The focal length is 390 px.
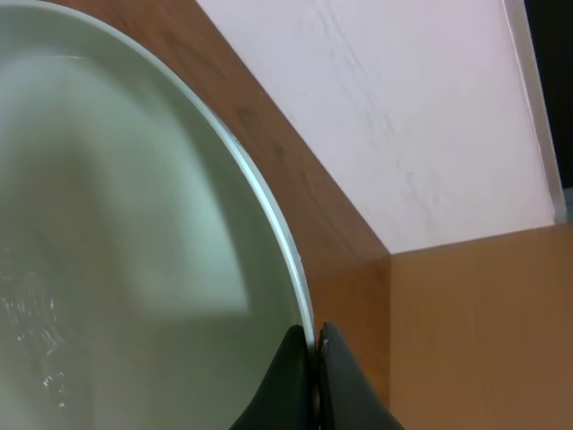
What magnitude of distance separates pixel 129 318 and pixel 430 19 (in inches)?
20.89

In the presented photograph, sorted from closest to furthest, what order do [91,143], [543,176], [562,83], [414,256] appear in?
[91,143] → [562,83] → [543,176] → [414,256]

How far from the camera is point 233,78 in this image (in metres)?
0.57

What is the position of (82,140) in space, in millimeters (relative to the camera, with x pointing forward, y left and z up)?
(121, 62, 23)

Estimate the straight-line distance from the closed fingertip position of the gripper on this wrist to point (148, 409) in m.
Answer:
0.07

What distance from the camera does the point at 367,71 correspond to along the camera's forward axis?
57.5cm

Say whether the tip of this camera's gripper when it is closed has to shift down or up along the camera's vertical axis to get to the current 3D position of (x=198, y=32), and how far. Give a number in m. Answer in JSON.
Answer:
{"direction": "up", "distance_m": 0.281}

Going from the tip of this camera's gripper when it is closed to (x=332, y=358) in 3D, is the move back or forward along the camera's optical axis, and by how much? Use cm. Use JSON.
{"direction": "back", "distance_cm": 2.1}

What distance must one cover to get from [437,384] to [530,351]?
0.17m

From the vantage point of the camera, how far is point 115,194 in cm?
12.3

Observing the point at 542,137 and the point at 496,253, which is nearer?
the point at 542,137

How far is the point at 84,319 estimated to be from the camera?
0.13 meters

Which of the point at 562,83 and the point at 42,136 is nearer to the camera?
the point at 42,136

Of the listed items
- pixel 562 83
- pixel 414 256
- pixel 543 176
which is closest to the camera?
pixel 562 83

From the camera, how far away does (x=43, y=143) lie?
125 mm

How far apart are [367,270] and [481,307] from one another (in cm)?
22.9

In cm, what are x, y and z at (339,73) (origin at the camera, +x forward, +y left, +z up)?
(58.5, -8.1, 21.5)

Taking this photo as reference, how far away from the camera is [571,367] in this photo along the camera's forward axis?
60.1 centimetres

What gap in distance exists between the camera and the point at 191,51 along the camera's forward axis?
50.3 cm

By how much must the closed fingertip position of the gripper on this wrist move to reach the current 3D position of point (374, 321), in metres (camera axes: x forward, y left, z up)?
(0.667, -0.171, -0.177)

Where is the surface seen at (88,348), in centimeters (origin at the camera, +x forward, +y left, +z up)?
(13.3, 6.7, -4.5)

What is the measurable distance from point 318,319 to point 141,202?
20.20 inches

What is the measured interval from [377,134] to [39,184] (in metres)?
0.60

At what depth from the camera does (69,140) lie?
0.12 metres

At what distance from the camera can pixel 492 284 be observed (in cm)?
74.4

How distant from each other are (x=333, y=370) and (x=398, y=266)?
854 millimetres

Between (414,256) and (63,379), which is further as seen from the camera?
(414,256)
